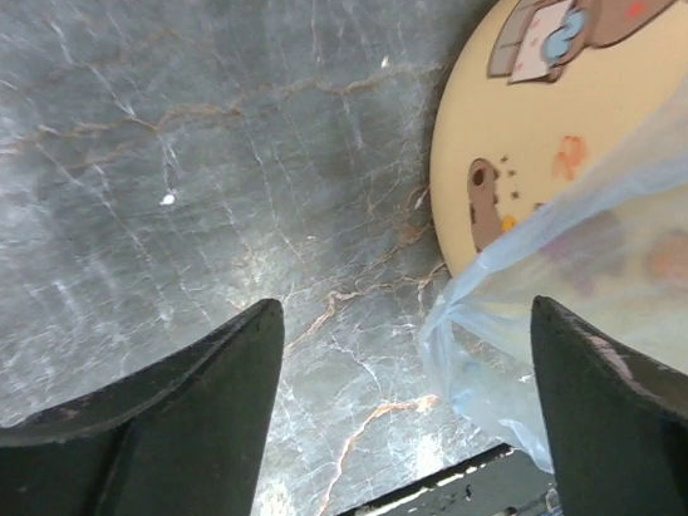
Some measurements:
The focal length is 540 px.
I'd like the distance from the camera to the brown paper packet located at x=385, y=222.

not in the image

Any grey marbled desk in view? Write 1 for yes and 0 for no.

1

